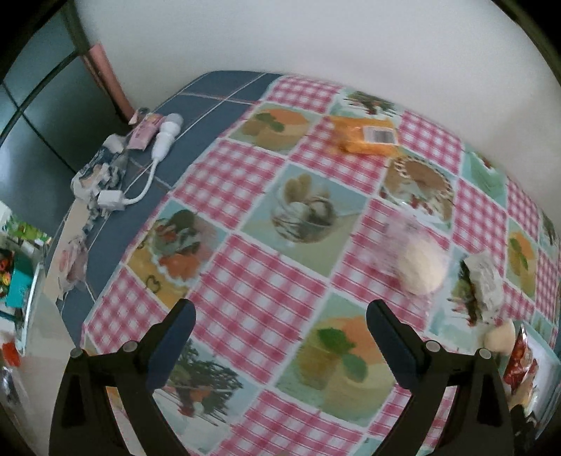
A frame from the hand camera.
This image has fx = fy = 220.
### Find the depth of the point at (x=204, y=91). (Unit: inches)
Its depth is about 16.3 inches.

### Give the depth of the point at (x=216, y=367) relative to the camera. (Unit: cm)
18.9 centimetres or so.

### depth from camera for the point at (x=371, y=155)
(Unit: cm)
27.6 centimetres or so.

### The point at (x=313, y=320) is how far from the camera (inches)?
The camera is 7.9 inches from the point at (x=313, y=320).

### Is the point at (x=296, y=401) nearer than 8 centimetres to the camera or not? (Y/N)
N

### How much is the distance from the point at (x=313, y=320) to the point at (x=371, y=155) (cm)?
23.8 centimetres

